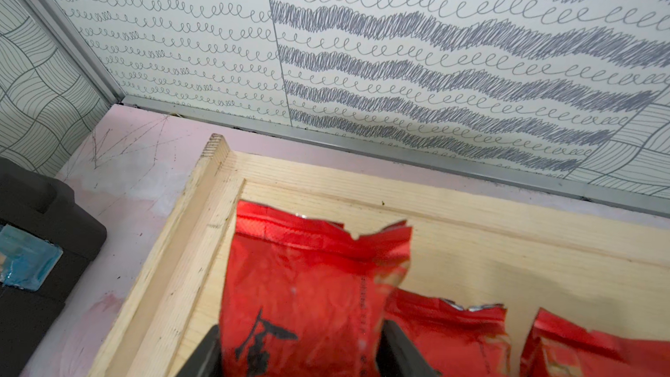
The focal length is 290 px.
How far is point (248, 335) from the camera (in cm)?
7.6
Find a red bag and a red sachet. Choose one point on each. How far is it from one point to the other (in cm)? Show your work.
Red bag: at (460, 340), depth ≈ 11.9 cm
Red sachet: at (311, 281), depth ≈ 8.0 cm
Gap in the image plane ≈ 7.2 cm
Depth gap = 11.9 - 8.0 = 3.9 cm
Straight-line distance = √(gap in the image plane² + depth gap²) = √(7.2² + 3.9²) = 8.2 cm
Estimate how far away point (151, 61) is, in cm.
50.8
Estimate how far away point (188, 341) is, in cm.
15.0
